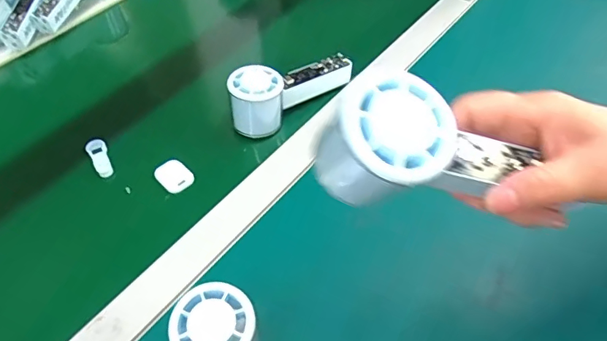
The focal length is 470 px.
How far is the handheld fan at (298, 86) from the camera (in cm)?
53.2
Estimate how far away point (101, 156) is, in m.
0.50
